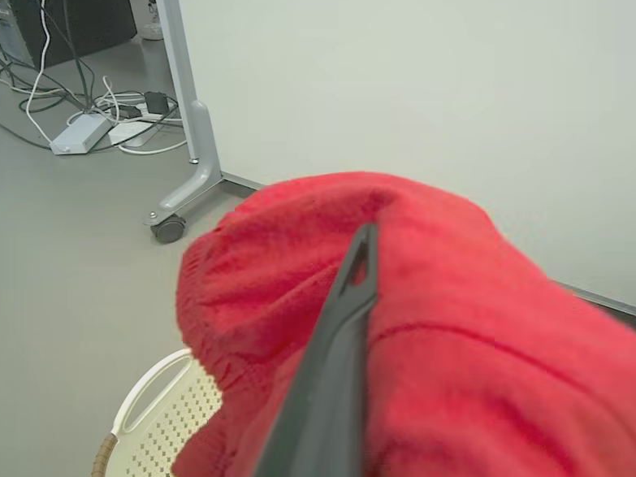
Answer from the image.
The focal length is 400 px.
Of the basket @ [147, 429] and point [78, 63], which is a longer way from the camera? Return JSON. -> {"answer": "point [78, 63]"}
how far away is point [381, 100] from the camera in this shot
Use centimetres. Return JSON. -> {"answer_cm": 63.0}
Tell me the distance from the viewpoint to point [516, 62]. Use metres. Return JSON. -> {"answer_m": 0.489}
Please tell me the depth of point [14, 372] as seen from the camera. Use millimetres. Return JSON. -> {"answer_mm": 681}
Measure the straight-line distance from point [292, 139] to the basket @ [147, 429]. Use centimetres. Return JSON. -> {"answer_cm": 52.0}
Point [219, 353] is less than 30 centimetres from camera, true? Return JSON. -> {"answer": true}
